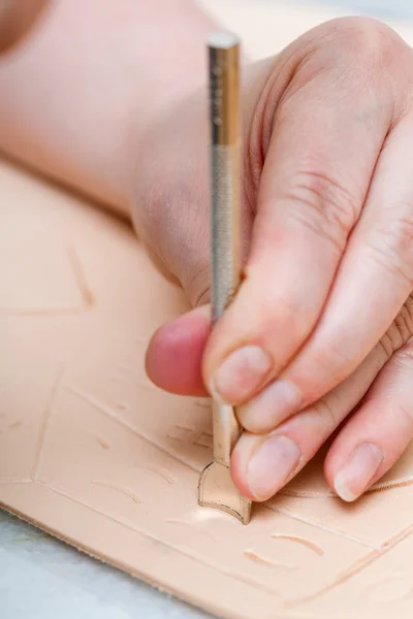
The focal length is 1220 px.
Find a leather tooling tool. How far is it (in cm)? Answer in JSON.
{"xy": [223, 255], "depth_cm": 26.9}
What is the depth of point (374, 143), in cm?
30.5
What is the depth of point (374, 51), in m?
0.317
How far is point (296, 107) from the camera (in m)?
0.306
